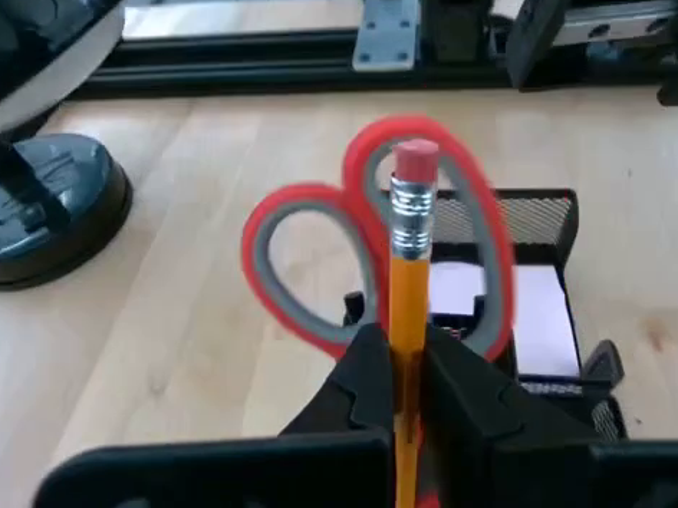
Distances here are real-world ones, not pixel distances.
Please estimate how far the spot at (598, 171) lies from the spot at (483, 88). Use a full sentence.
A straight line from the spot at (598, 171) to the spot at (483, 88) would be 12.0 centimetres long.
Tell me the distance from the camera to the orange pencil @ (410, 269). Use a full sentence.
The orange pencil @ (410, 269) is at a depth of 8.5 centimetres.
